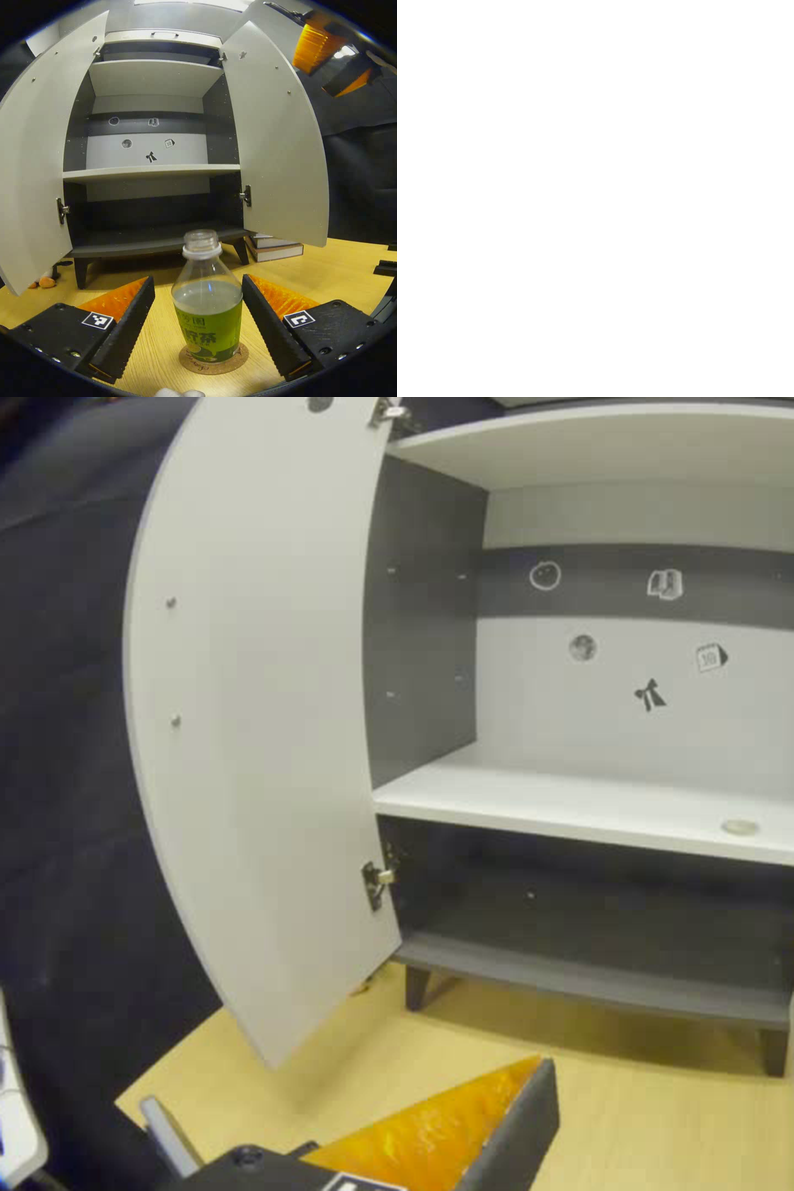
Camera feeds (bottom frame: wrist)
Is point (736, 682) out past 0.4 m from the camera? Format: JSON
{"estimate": true}
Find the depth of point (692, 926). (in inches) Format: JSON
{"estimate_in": 23.2}
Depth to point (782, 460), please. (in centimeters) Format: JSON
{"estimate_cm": 36.1}
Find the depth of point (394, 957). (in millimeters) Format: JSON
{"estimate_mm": 655}
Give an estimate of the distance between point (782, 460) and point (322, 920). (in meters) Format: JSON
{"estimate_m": 0.710}
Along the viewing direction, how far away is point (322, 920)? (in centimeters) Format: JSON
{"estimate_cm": 55.0}
